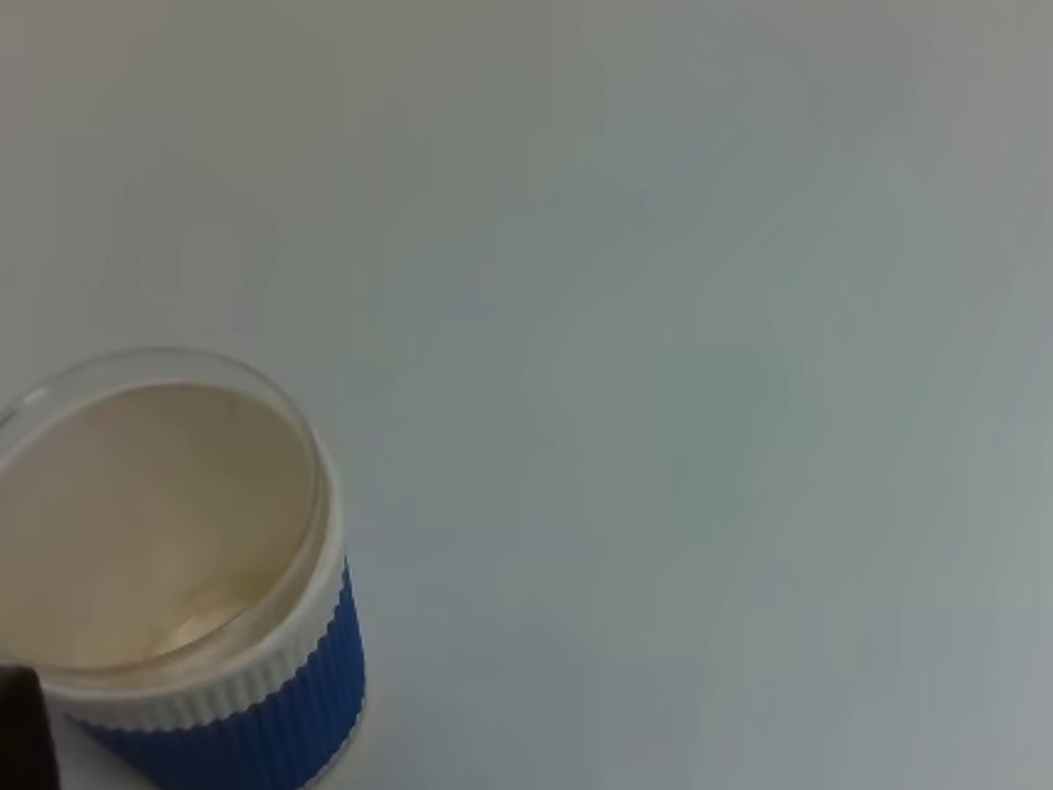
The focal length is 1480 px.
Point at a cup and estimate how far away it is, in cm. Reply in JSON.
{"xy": [141, 545], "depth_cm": 30.2}
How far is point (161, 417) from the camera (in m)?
0.303
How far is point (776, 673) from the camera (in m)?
0.371
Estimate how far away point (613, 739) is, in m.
0.360
